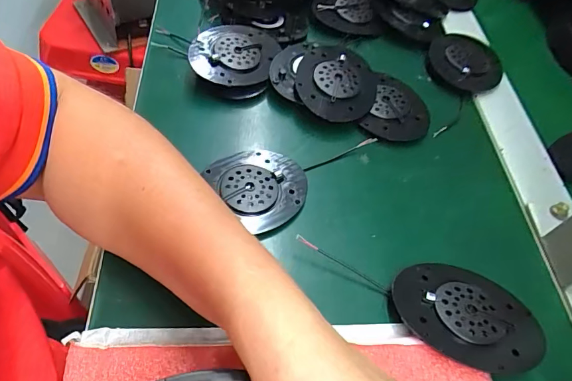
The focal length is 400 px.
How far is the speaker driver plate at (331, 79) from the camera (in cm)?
34.2
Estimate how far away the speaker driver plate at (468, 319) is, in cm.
24.3
